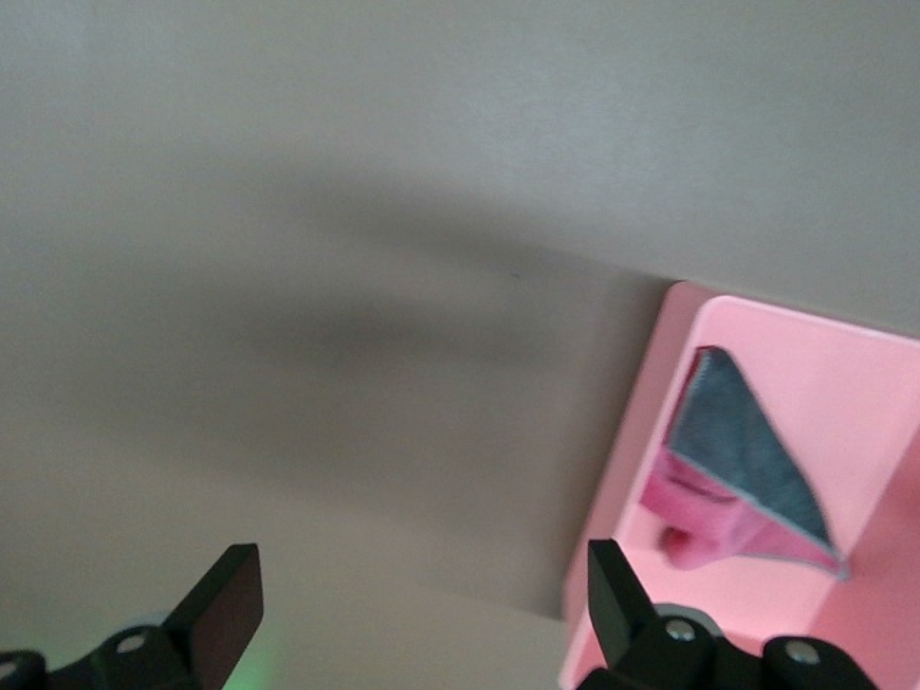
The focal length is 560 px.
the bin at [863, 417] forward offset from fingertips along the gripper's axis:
0.277 meters
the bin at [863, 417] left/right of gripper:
right
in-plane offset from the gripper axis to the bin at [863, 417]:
0.336 meters to the right / 0.030 meters down
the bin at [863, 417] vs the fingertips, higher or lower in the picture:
higher
